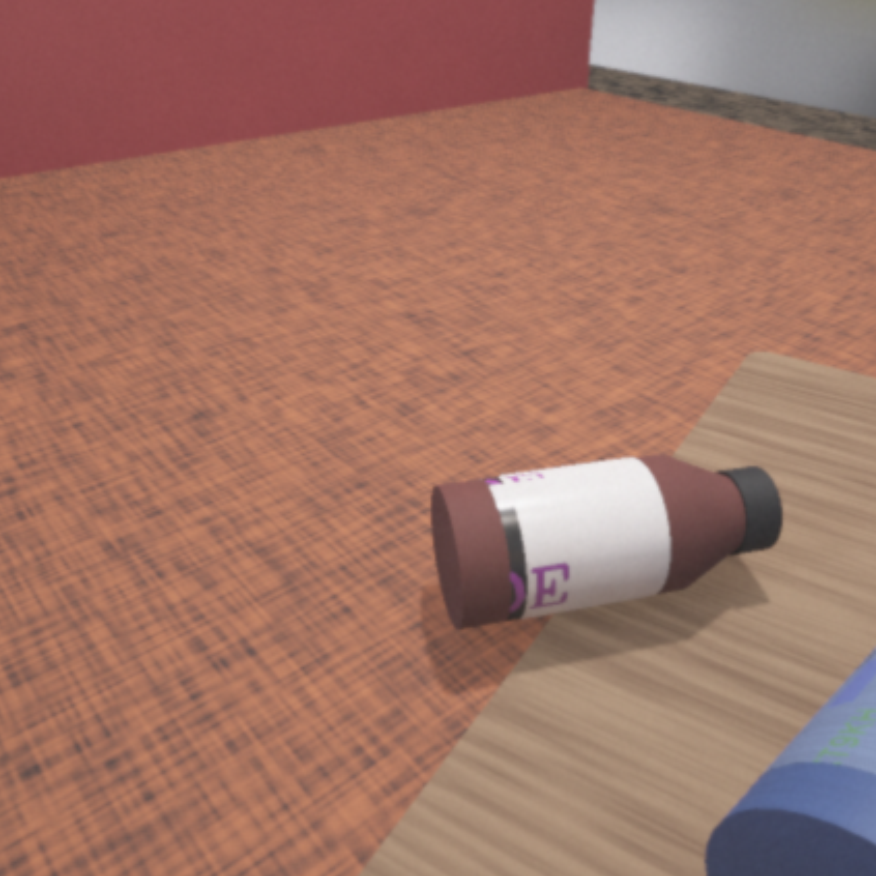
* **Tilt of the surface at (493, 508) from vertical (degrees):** 74
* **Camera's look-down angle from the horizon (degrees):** 32
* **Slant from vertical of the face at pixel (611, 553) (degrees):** 24
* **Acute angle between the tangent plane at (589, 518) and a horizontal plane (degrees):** 37
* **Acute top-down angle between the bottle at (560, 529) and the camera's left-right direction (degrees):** 12
